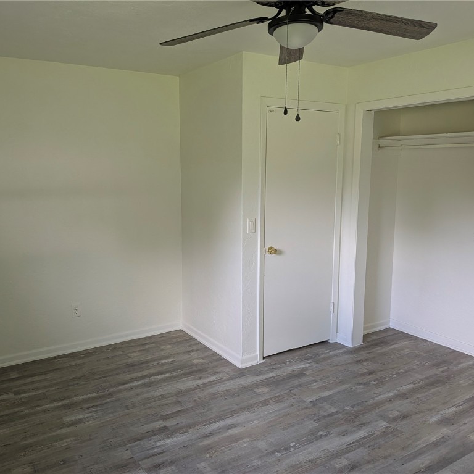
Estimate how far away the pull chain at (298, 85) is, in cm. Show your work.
Endpoints: (298, 61), (298, 121)
Real size ≈ 27.9 cm
Size in the image = 121 − 61 = 60 px
Focal length ≈ 440 px
Depth = focal length × real size ÷ size in the image = 440 × 27.9 ÷ 60 = 204.6 cm
